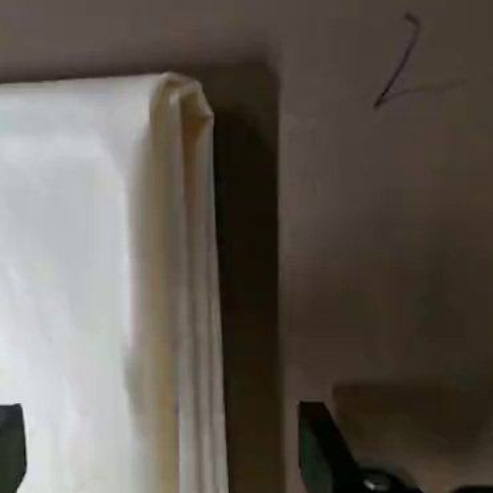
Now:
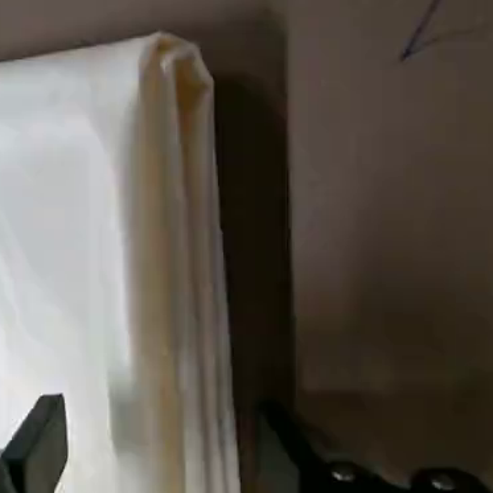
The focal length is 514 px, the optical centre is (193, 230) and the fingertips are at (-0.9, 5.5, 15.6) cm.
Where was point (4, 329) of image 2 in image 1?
[12, 325]
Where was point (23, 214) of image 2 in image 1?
[35, 221]
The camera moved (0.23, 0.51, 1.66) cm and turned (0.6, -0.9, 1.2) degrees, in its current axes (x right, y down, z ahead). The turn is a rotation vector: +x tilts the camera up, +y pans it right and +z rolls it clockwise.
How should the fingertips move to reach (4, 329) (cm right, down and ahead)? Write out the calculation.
In image 1: (12, 325)
Lens distortion: small
With the camera's turn undone = (12, 325) rotated by (-0.6, 0.9, -1.2) degrees = (23, 334)
Parallax in x = 23 - 4 = 19 px
Pixels from centre = 23 - 193 = -170 px
Depth = (focal length · move right - pixels from centre · move ahead) / parallax = (514 · 0.23 - (-170) · 1.66) / 19 = (118.22 - (-282.2)) / 19 = 400.42 / 19 = 21.1 cm
Right of the camera = (x - centre x) · depth / focal length = (4 - 193) · 21.1 / 514 = -7.8 cm
Down from the camera = (y - centre y) · depth / focal length = (329 - 230) · 21.1 / 514 = 4.1 cm
Offset = (right, down, depth) - fingertips = (-7.8, 4.1, 21.1) - (-0.9, 5.5, 15.6) = (-6.9, -1.4, 5.5) cm
Between the fingers? no
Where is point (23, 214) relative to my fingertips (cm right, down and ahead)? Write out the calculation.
In image 1: (35, 221)
Lens distortion: small
With the camera's turn undone = (35, 221) rotated by (-0.6, 0.9, -1.2) degrees = (44, 230)
Parallax in x = 44 - 23 = 21 px
Pixels from centre = 44 - 193 = -149 px
Depth = (focal length · move right - pixels from centre · move ahead) / parallax = (514 · 0.23 - (-149) · 1.66) / 21 = (118.22 - (-247.34)) / 21 = 365.56 / 21 = 17.4 cm
Right of the camera = (x - centre x) · depth / focal length = (23 - 193) · 17.4 / 514 = -5.8 cm
Down from the camera = (y - centre y) · depth / focal length = (214 - 230) · 17.4 / 514 = -0.5 cm
Offset = (right, down, depth) - fingertips = (-5.8, -0.5, 17.4) - (-0.9, 5.5, 15.6) = (-4.9, -6.0, 1.8) cm
Between the fingers? no
